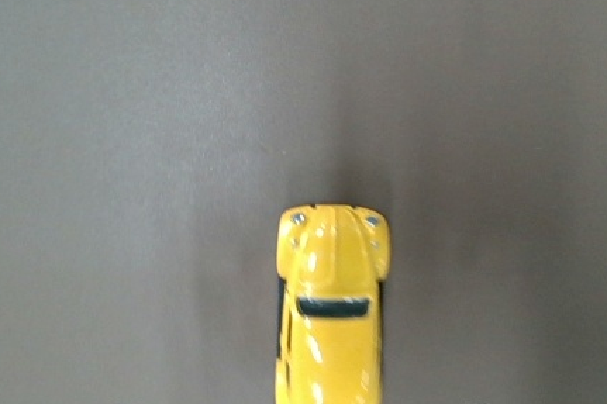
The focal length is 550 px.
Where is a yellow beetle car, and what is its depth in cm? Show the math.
Position in the image: (331, 245)
Edge pixels: (280, 327), (382, 328)
Apparent size = sqrt((382 - 280)^2 + (328 - 327)^2) = 102 px
True size: about 4.2 cm
Depth = focal length * true size / apparent size = 550 * 4.2 / 102 = 22.6 cm
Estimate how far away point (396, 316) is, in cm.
24.9
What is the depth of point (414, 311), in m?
0.249
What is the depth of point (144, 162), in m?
0.232
